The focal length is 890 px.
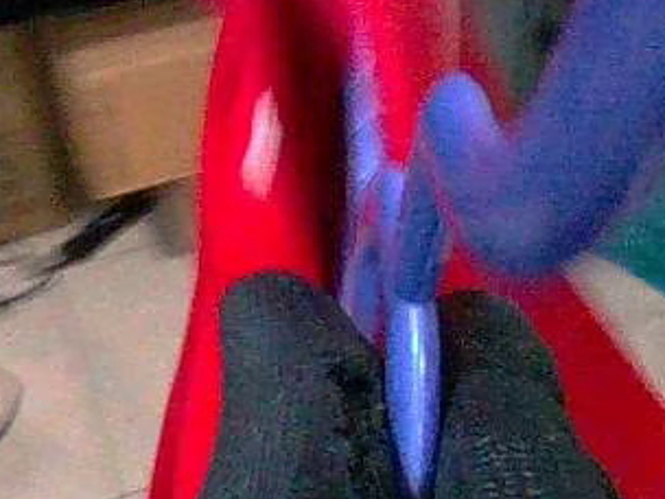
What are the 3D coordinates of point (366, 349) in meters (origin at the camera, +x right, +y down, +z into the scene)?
(0.003, 0.009, 0.078)

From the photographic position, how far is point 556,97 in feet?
0.19

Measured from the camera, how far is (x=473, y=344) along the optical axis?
0.254 feet

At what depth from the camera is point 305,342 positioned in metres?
0.08

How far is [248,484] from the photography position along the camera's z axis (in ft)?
0.21

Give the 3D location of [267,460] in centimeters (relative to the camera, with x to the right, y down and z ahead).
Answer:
(-0.5, 1.5, 6.5)

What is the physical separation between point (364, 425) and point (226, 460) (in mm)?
11

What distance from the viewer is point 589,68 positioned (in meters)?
0.06

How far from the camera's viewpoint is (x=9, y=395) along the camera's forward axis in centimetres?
117.8

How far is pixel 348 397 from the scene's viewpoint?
7.1 cm

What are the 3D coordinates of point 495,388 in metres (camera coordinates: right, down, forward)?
(0.013, 0.011, 0.072)

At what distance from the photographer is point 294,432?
2.63 inches

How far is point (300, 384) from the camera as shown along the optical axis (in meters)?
0.07
